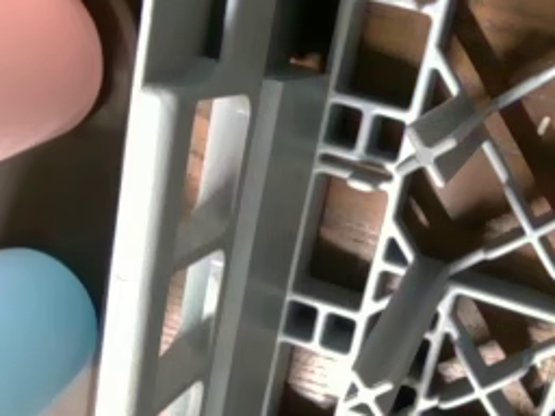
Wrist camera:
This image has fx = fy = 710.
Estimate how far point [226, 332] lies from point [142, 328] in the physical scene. About 4.4cm.
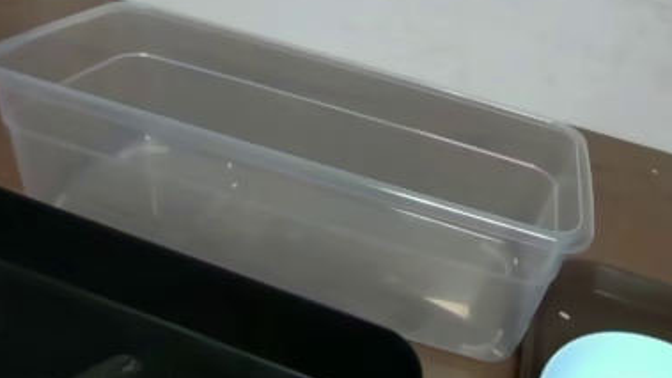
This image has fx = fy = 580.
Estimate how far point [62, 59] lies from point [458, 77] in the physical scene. About 37.4cm.
